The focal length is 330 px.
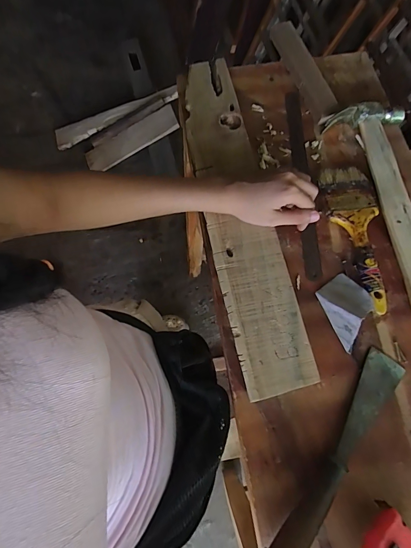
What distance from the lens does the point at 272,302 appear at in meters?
0.400

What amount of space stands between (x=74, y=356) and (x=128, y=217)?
24.0 centimetres

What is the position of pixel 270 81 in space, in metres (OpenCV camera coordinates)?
(0.105, -0.310, 0.538)

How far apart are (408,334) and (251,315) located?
200 mm

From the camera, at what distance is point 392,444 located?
376 mm

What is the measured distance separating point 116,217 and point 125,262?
3.454ft

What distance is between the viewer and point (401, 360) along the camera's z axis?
1.318 ft

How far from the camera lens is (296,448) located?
0.369 meters

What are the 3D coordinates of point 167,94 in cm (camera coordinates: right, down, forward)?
(-16.9, -80.1, 149.0)

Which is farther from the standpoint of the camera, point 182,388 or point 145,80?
point 145,80

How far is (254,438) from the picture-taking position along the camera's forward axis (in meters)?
0.375

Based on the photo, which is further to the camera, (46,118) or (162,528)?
(46,118)

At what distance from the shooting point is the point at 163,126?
56.38 inches

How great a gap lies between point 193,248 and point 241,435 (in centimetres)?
73.4

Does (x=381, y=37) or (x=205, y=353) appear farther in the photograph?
(x=381, y=37)

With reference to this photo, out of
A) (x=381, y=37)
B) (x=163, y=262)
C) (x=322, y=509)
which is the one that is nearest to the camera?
(x=322, y=509)

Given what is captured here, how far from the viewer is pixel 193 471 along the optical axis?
1.164ft

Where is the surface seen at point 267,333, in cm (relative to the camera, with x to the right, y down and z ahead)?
(7.2, 6.9, 38.7)

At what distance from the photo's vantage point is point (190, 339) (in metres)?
0.442

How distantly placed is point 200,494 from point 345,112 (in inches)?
21.01

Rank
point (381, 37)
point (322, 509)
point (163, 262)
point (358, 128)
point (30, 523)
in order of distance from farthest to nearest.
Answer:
1. point (163, 262)
2. point (381, 37)
3. point (358, 128)
4. point (322, 509)
5. point (30, 523)

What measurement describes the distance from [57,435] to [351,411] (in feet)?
1.066

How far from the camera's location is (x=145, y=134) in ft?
4.722
